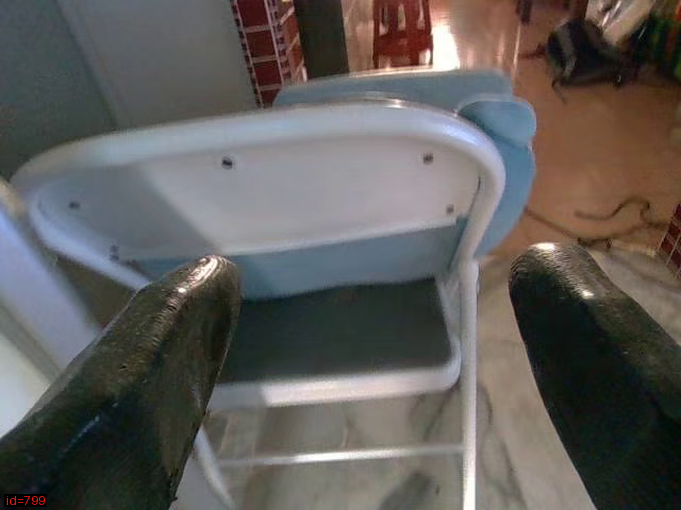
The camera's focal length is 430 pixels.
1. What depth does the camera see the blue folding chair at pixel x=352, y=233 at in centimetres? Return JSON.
{"answer_cm": 41.4}
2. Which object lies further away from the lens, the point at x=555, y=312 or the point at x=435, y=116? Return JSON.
{"answer": "point at x=435, y=116"}
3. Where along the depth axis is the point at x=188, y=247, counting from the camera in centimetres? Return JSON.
{"answer_cm": 41.8}
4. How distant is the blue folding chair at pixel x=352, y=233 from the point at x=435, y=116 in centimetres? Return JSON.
{"answer_cm": 15.2}
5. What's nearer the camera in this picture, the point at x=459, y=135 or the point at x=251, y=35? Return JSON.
{"answer": "point at x=459, y=135"}
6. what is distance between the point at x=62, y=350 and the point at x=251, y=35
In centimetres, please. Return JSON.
{"answer_cm": 63.5}
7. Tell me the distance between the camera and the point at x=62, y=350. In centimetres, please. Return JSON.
{"answer_cm": 25.7}
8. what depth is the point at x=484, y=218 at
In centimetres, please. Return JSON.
{"answer_cm": 40.6}
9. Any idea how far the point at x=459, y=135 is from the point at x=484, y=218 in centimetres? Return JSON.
{"answer_cm": 13.1}
